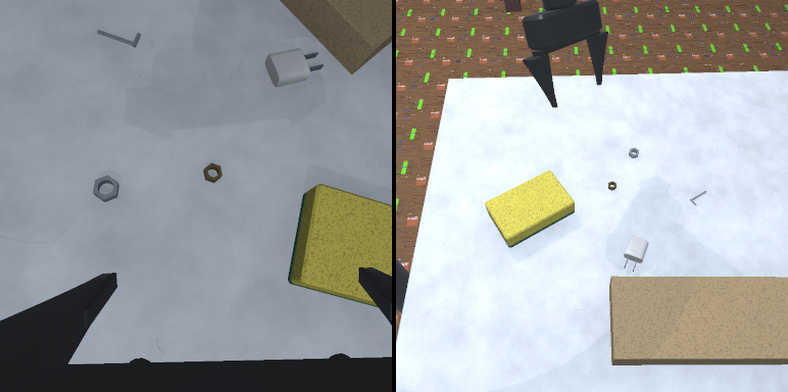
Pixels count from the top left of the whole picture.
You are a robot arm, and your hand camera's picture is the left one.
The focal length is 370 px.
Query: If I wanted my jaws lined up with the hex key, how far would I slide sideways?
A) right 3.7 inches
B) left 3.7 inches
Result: B) left 3.7 inches
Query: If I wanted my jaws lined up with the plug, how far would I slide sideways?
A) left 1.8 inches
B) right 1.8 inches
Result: B) right 1.8 inches
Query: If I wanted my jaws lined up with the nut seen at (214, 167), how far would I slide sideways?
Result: Left 0.7 inches
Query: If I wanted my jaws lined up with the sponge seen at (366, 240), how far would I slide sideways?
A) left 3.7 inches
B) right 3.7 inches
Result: B) right 3.7 inches
